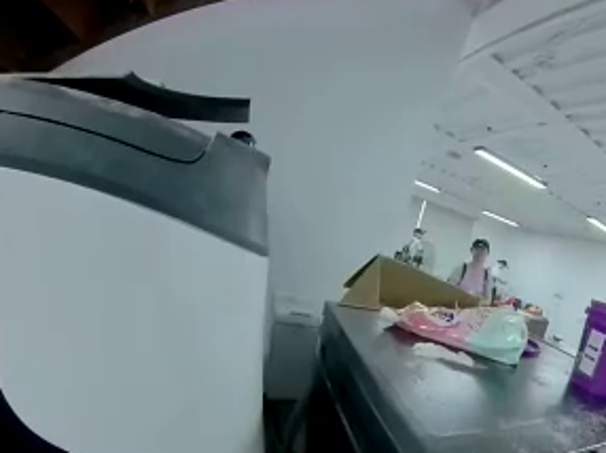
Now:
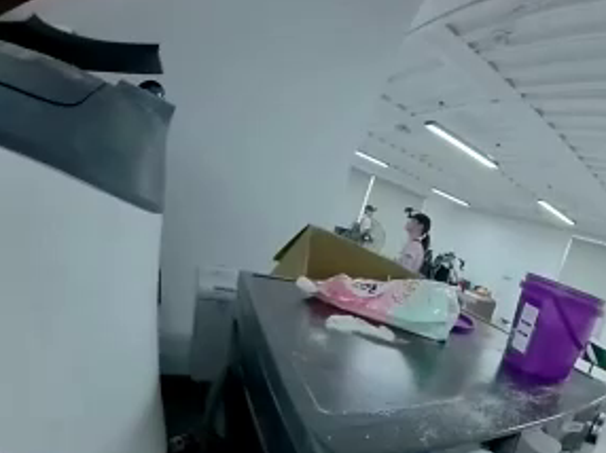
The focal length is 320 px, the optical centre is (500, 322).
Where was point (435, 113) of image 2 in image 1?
[483, 138]
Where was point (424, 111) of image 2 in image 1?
[473, 137]
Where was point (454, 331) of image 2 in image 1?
[524, 355]
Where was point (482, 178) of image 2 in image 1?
[531, 199]
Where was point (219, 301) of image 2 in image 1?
[297, 326]
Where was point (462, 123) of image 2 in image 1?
[510, 147]
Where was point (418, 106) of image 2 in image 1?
[467, 133]
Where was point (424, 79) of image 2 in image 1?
[472, 106]
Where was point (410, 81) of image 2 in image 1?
[457, 109]
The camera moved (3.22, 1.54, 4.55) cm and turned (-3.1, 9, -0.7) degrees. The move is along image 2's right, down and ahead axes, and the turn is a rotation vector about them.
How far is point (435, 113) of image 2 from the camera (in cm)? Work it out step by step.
Match in image 1: (483, 138)
Lens distortion: too large to triangulate
Estimated depth ~ 302.2 cm
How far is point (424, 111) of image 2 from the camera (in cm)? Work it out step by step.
Match in image 1: (473, 137)
Lens distortion: too large to triangulate
Estimated depth ~ 308.3 cm
